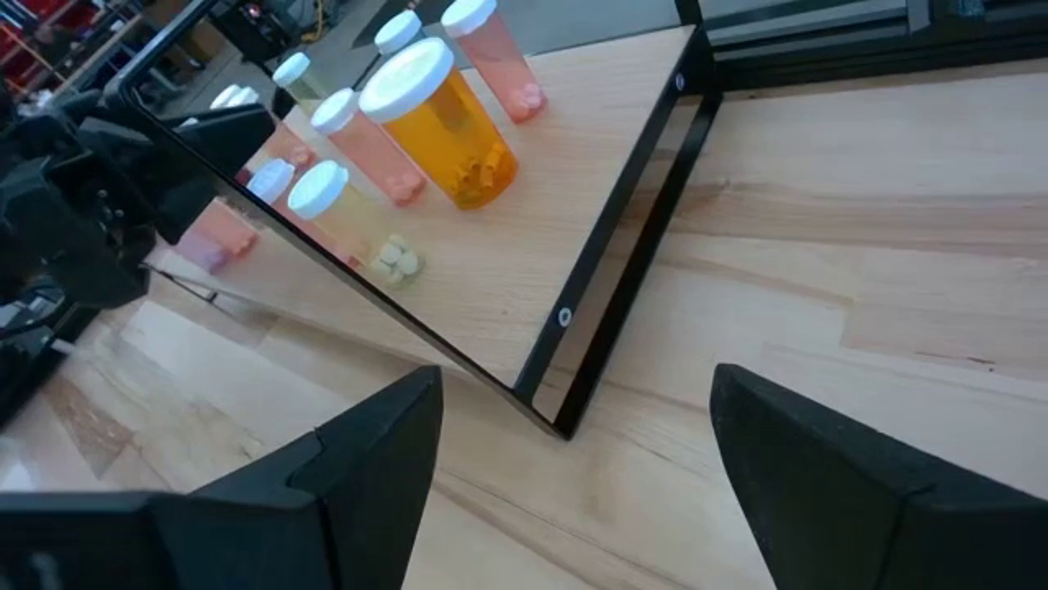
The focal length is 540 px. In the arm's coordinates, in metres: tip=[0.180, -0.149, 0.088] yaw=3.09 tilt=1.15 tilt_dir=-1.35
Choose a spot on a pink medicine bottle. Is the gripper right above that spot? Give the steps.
Pink medicine bottle: at (493, 38)
Spot straight below the gripper: (713, 531)
Error right in the picture ≈ -0.023 m
Error up in the picture ≈ 0.169 m
Picture right, in the arm's axes = (cos(yaw), sin(yaw)) = (cos(3.09), sin(3.09)) = (-0.999, 0.052)
Picture up, in the arm's axes = (-sin(yaw), cos(yaw)) = (-0.052, -0.999)
Move = error right * picture right + error up * picture up = -0.023 * (-0.999, 0.052) + 0.169 * (-0.052, -0.999) = (0.014, -0.170) m
Goal = tip + move = (0.180, -0.149) + (0.014, -0.170) = (0.194, -0.319) m
Length of the move = sqrt(0.014^2 + (-0.170)^2) = 0.171 m
Lined up (within 0.02 m)? 0.171 >= 0.02, so no
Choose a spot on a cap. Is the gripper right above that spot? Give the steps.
Cap: at (410, 79)
Spot straight below the gripper: (713, 531)
Error right in the picture ≈ -0.045 m
Error up in the picture ≈ 0.127 m
Picture right, in the arm's axes = (cos(yaw), sin(yaw)) = (cos(3.09), sin(3.09)) = (-0.999, 0.052)
Picture up, in the arm's axes = (-sin(yaw), cos(yaw)) = (-0.052, -0.999)
Move = error right * picture right + error up * picture up = -0.045 * (-0.999, 0.052) + 0.127 * (-0.052, -0.999) = (0.038, -0.129) m
Goal = tip + move = (0.180, -0.149) + (0.038, -0.129) = (0.218, -0.278) m
Length of the move = sqrt(0.038^2 + (-0.129)^2) = 0.134 m
Lined up (within 0.02 m)? 0.134 >= 0.02, so no
